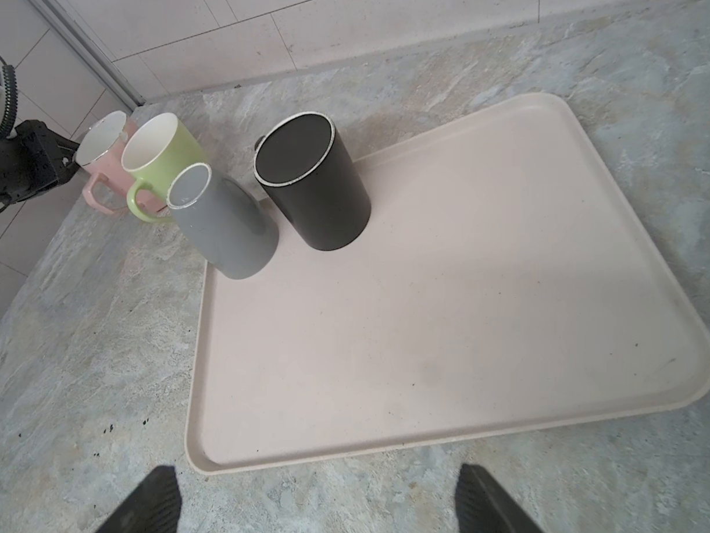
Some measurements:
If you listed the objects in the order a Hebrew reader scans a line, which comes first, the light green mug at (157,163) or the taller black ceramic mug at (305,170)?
the taller black ceramic mug
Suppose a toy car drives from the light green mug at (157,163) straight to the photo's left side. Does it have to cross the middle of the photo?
no
